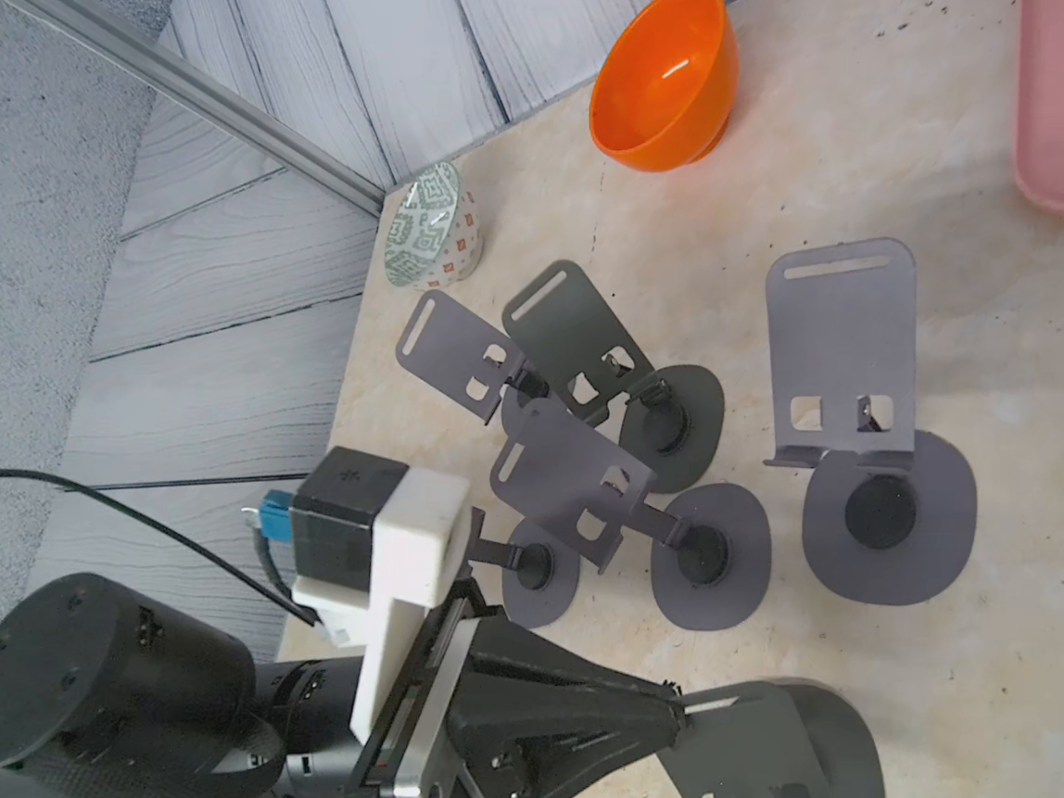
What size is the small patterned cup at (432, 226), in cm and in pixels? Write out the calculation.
Physical size: about 11.9 cm
Edges: (432, 166), (432, 288)
Size in the image = 288 - 166 = 122 px
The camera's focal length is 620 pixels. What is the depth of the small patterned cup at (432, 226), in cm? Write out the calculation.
Distance = focal length * physical size / size in the image = 620 * 11.9 / 122 = 60.5 cm
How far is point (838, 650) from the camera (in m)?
0.315
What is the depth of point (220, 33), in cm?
61.6
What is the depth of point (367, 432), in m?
0.677
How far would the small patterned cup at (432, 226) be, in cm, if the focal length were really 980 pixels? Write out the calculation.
Distance = focal length * physical size / size in the image = 980 * 11.9 / 122 = 95.6 cm
